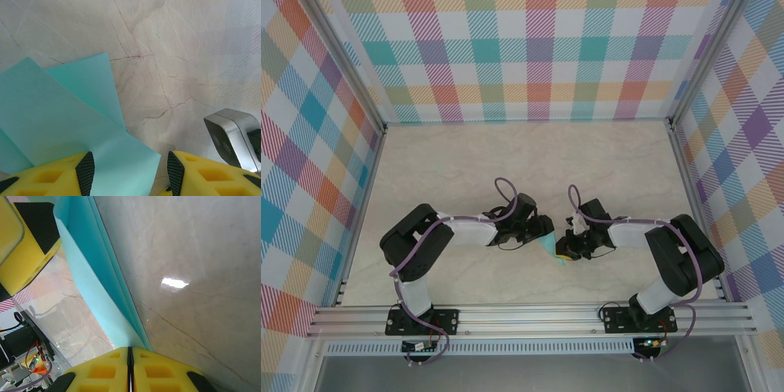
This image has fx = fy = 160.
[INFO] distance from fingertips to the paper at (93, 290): 4cm.
